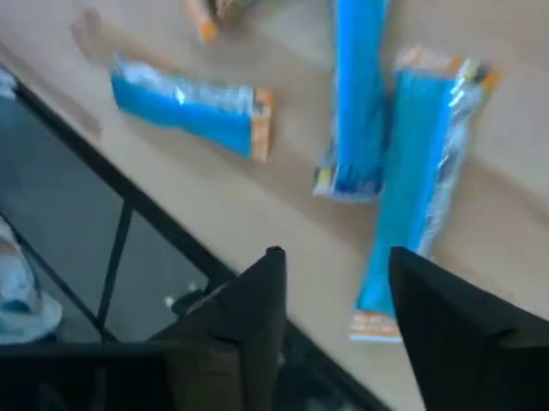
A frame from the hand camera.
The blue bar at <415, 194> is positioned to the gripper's right.
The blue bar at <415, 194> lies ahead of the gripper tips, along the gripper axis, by 2.0 in.
